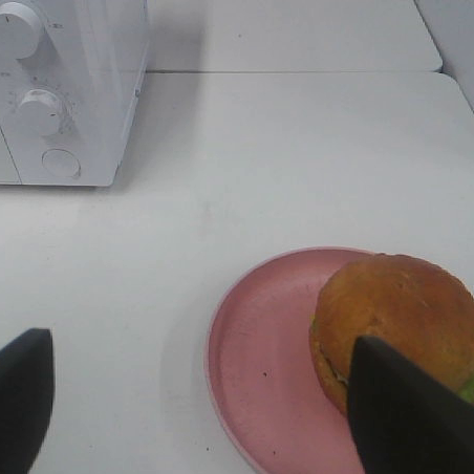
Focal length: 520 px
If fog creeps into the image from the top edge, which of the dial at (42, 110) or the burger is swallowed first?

the dial

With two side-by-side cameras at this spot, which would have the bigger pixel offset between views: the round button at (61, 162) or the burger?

the burger

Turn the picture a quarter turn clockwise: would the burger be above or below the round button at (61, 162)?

below

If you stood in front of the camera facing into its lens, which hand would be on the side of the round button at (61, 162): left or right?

right

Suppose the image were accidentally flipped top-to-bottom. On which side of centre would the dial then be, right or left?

left

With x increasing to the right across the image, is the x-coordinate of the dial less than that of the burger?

yes

